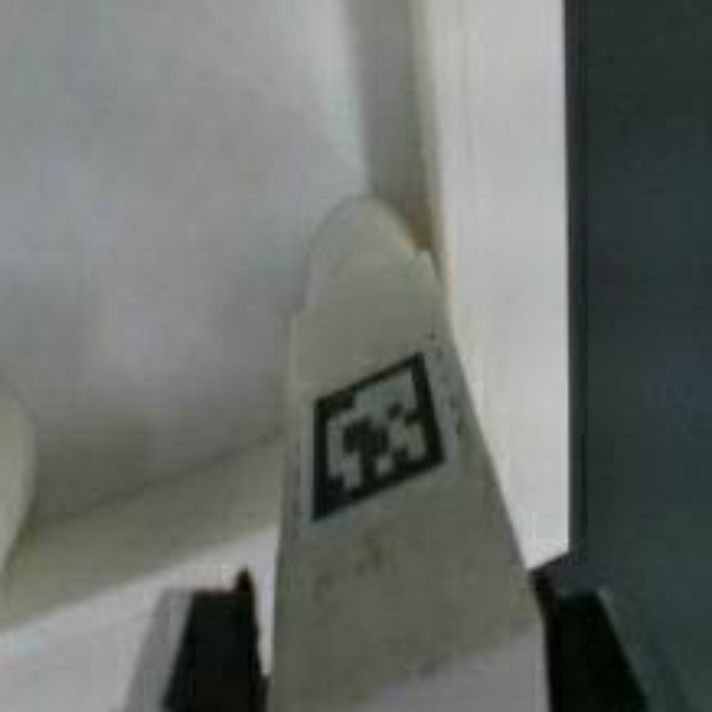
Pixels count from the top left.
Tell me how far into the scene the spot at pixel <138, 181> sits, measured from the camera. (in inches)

5.3 inches.

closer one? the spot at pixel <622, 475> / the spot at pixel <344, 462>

The spot at pixel <344, 462>.

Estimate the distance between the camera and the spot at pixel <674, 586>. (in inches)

7.3 inches.

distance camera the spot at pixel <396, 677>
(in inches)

2.4 inches.

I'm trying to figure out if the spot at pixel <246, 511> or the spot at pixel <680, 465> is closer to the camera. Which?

The spot at pixel <246, 511>.

